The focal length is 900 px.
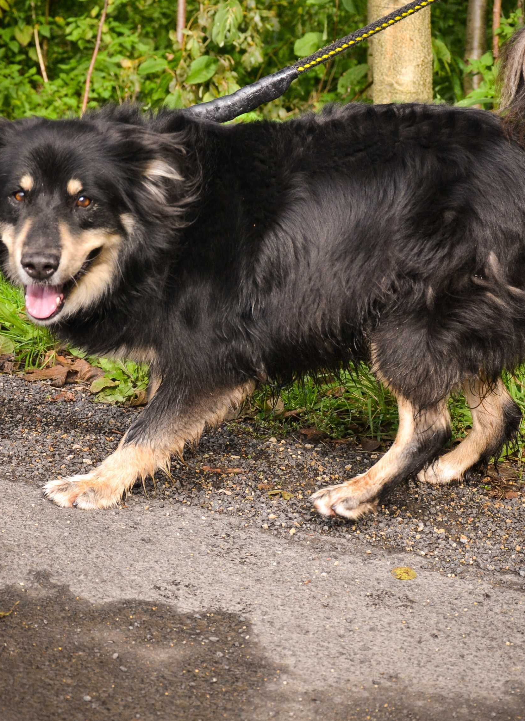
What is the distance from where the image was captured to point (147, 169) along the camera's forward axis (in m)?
3.13

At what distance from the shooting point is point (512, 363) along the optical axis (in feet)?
10.7

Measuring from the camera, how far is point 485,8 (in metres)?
5.71

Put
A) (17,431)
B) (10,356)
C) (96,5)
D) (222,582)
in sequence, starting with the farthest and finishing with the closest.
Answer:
(96,5) > (10,356) > (17,431) > (222,582)

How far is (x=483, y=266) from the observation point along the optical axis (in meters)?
3.05

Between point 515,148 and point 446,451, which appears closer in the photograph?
point 515,148

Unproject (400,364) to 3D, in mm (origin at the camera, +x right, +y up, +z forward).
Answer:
(494, -15, 3200)

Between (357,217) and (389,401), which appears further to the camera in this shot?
(389,401)

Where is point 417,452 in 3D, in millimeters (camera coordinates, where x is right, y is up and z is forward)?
(567, -335, 3278)

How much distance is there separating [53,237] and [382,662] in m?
1.67

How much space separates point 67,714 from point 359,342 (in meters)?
1.72

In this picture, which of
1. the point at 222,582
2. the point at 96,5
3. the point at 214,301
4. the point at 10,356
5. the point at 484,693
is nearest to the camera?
the point at 484,693

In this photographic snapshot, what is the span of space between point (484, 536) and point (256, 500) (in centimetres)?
81

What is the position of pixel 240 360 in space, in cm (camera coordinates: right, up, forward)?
(-8, 0, 330)

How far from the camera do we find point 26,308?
3.52 metres

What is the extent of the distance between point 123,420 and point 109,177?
1288 mm

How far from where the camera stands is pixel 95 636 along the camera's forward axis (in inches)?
95.6

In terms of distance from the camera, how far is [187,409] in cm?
331

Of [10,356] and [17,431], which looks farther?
[10,356]

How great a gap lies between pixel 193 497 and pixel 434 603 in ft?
3.38

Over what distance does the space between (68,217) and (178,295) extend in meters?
0.48

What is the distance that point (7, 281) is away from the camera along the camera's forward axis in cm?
343

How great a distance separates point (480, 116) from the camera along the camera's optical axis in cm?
315
